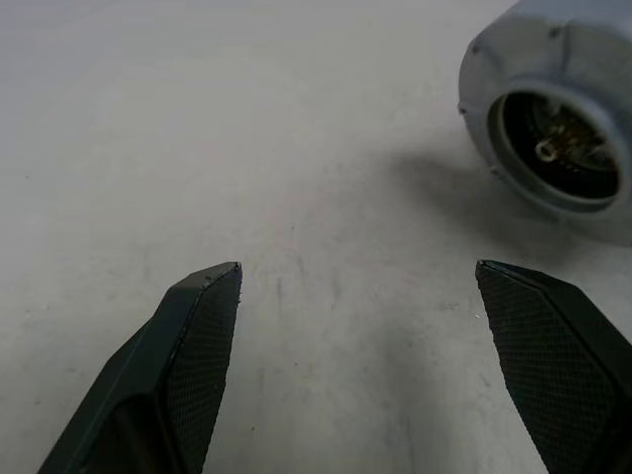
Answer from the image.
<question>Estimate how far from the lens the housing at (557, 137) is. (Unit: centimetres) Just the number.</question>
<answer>12.8</answer>
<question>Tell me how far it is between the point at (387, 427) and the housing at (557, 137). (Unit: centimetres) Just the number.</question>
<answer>10.6</answer>
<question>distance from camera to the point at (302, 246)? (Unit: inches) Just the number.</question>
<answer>6.0</answer>
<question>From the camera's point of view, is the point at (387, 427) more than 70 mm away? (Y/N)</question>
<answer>Y</answer>
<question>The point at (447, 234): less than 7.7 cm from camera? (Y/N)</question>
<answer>N</answer>
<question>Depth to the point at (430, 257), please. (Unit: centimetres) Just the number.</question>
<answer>15.2</answer>
